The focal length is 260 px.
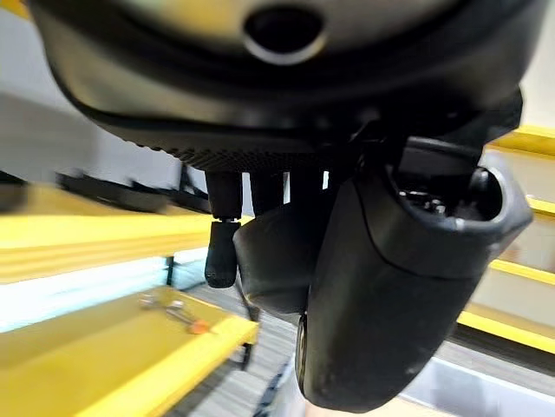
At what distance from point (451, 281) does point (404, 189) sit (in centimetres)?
2.4

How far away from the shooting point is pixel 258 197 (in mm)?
138

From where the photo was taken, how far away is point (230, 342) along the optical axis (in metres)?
0.761

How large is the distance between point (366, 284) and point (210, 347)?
0.753m

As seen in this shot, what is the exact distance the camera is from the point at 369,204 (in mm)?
61

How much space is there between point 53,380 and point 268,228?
0.703 metres

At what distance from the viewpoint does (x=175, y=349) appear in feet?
2.227

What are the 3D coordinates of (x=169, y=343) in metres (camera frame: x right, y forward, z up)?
(-0.313, 0.698, -0.320)

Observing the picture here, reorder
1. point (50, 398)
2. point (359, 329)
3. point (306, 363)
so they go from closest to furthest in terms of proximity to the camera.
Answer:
point (359, 329) → point (306, 363) → point (50, 398)

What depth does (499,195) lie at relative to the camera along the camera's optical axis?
0.199 feet

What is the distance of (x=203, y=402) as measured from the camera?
743 mm

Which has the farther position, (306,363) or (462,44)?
(306,363)

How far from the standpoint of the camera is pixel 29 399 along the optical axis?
47.5 cm

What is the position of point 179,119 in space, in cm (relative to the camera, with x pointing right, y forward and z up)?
(-2.5, 6.1, 2.3)

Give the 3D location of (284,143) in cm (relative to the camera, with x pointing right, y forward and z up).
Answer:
(-0.1, 6.5, 1.9)

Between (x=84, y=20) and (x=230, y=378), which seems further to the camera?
(x=230, y=378)

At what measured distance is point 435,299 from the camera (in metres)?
0.064

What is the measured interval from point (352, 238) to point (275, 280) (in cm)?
4.0

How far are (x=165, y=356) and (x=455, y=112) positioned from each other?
2.524 feet

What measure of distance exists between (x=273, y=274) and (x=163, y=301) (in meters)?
0.925

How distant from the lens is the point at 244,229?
0.106 meters

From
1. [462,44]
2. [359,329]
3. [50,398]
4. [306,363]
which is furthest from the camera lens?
[50,398]

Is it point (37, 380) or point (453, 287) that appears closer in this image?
point (453, 287)
